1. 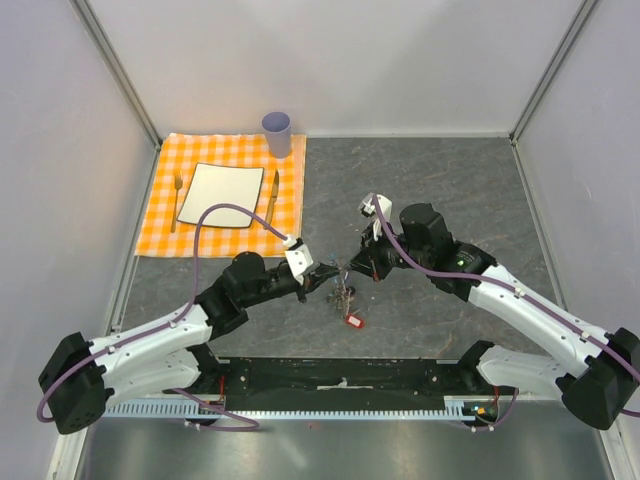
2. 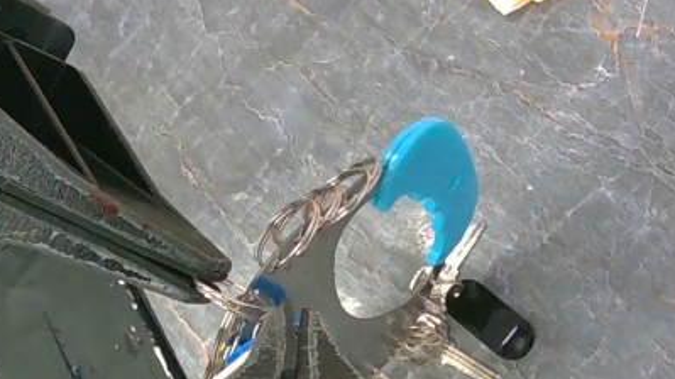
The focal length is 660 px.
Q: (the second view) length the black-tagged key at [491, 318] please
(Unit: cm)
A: Lengthwise, the black-tagged key at [491, 318] comes in at around 5cm.
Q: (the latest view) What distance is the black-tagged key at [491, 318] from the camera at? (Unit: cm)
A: Relative to the camera, the black-tagged key at [491, 318] sits at a depth of 32cm.
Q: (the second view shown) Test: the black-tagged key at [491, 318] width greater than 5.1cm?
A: nope
